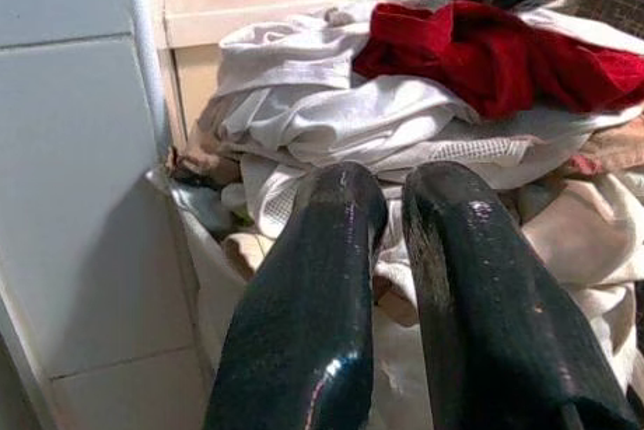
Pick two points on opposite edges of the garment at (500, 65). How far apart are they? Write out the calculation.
Physical size ≈ 17.3 cm
Endpoints: (371, 22), (627, 107)
Apparent size = sqrt((627 - 371)^2 + (107 - 22)^2) = 270 px
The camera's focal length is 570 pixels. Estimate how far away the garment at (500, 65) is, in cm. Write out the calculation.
Depth = focal length * physical size / apparent size = 570 * 17.3 / 270 = 36.5 cm
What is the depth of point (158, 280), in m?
0.44
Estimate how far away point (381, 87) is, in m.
0.34
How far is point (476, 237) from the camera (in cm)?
7.0
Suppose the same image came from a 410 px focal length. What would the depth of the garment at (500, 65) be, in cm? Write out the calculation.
Depth = focal length * physical size / apparent size = 410 * 17.3 / 270 = 26.3 cm
